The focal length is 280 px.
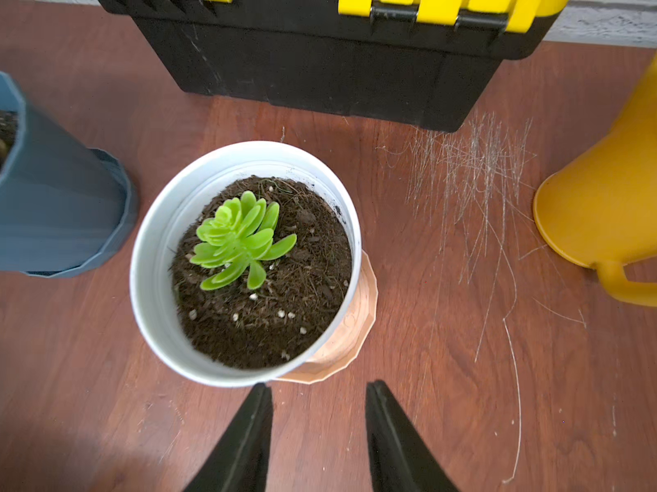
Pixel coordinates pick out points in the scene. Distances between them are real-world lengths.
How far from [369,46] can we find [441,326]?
0.736ft

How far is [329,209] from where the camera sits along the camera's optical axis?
0.615 feet

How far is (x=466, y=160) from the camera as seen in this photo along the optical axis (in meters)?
0.287

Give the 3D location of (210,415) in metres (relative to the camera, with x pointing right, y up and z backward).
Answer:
(-0.102, -0.136, -0.238)

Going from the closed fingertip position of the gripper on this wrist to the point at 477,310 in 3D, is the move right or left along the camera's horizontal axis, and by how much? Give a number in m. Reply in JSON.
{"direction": "right", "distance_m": 0.133}

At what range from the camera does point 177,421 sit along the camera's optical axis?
0.780 ft

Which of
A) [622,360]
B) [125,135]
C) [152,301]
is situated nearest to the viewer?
[152,301]

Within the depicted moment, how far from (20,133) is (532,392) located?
0.420m

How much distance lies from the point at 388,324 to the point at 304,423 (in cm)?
10.5

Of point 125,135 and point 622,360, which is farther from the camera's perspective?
point 125,135

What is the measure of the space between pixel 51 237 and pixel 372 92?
30.1 cm

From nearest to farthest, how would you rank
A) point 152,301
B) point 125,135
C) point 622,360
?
point 152,301 → point 622,360 → point 125,135

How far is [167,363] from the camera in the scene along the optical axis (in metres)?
0.135

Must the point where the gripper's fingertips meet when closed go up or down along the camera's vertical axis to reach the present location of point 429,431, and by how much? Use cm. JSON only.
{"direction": "down", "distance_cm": 9.1}

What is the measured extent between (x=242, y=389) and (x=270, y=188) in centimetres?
16.6

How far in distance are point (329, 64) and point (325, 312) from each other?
20.1 cm

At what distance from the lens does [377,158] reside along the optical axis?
29.3 centimetres

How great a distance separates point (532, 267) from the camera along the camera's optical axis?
256 millimetres

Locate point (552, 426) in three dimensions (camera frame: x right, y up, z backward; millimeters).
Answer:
(175, -132, -223)

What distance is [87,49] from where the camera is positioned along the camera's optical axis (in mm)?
378

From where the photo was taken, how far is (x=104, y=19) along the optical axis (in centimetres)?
39.5

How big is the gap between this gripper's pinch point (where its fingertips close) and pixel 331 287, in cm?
8.3

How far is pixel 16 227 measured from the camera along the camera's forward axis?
19.0 centimetres

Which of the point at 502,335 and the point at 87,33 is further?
the point at 87,33

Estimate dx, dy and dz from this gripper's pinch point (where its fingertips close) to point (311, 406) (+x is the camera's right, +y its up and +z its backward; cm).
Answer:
(-1.3, -7.7, -13.9)

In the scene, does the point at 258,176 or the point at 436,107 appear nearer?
the point at 258,176

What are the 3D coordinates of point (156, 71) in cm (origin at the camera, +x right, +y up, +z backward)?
(-22.6, 21.4, -35.3)
